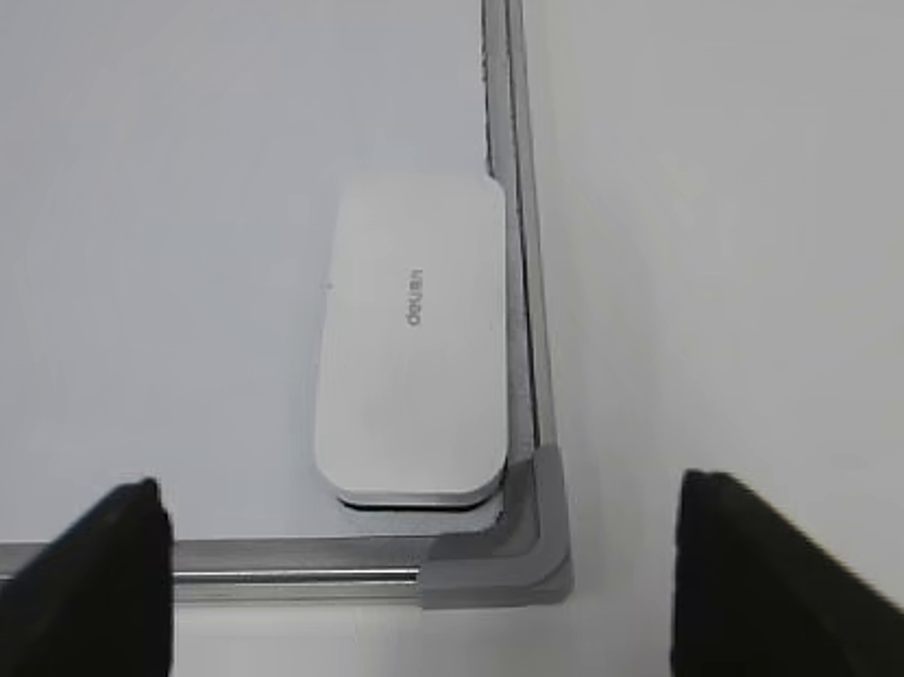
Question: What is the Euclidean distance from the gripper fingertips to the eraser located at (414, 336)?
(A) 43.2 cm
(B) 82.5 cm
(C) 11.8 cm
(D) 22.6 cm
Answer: D

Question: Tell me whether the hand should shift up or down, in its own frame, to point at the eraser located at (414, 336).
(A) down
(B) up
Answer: A

